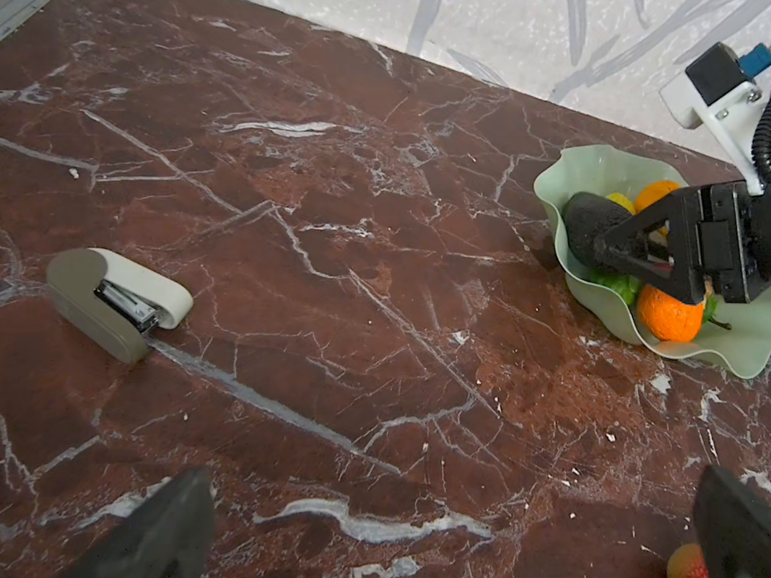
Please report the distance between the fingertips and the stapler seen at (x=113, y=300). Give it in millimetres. 246 mm
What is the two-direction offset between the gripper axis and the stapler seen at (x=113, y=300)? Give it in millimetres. 179 mm left; 66 mm down
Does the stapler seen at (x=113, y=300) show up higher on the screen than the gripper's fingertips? yes
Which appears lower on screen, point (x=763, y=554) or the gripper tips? point (x=763, y=554)
